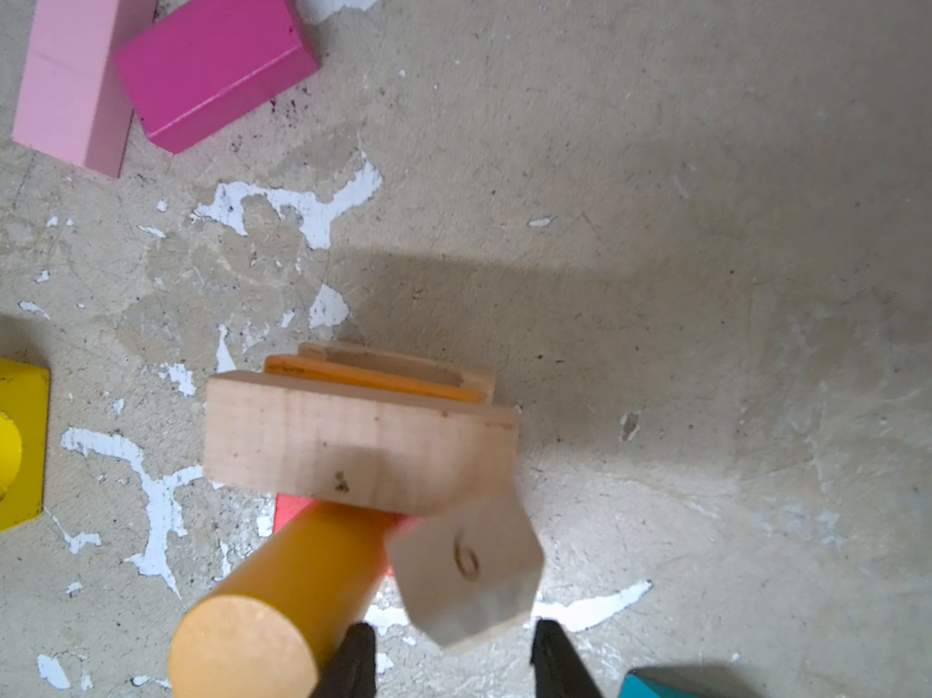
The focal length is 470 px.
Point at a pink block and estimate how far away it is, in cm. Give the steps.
Position in the image: (225, 53)
Edge pixels: (134, 104), (294, 10)
Apparent size = sqrt((294 - 134)^2 + (104 - 10)^2) = 186 px
Real size ≈ 6.0 cm
Distance = focal length * real size / apparent size = 470 * 6.0 / 186 = 15.2 cm
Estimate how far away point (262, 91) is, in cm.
15.7
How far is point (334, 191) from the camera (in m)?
0.163
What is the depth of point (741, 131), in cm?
14.5
